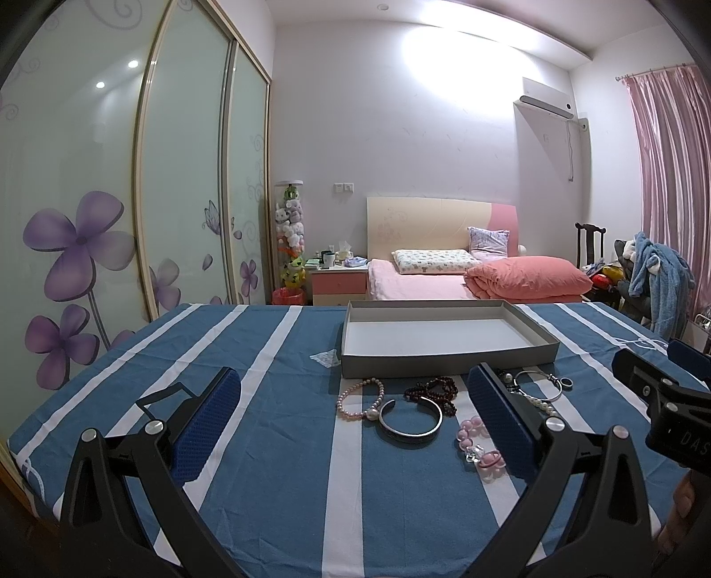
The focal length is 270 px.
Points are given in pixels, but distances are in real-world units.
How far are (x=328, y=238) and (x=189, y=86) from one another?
1.718 m

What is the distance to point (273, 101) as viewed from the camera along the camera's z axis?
2.053m

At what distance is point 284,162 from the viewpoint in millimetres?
2224

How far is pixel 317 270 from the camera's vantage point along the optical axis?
7.069ft

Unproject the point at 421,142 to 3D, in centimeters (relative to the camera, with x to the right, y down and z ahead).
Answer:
(60.3, -132.9, 218.3)

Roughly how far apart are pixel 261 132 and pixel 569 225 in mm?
3334

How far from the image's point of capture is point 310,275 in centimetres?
226.6

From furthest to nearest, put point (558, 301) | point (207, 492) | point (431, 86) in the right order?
point (431, 86), point (558, 301), point (207, 492)

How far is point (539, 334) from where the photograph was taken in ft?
1.247

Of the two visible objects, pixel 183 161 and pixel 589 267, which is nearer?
pixel 183 161

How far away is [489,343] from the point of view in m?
0.410

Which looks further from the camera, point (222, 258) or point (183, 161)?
point (222, 258)

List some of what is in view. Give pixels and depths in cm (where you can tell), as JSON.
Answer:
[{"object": "pink pearl bracelet", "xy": [356, 396]}, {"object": "silver cuff", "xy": [411, 420], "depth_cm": 26.0}, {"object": "wardrobe", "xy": [133, 200], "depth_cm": 69.8}, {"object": "empty grey tray", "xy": [445, 354]}, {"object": "bed", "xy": [445, 280], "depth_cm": 184.6}, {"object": "pink bead bracelet", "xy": [478, 449]}]

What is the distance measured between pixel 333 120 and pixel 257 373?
7.921ft

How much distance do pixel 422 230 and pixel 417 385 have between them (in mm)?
2165

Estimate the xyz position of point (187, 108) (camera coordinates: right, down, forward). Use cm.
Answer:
(-83.1, -89.6, 94.8)

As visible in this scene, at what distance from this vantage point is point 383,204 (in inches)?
90.08

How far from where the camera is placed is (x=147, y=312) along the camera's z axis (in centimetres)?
80.9
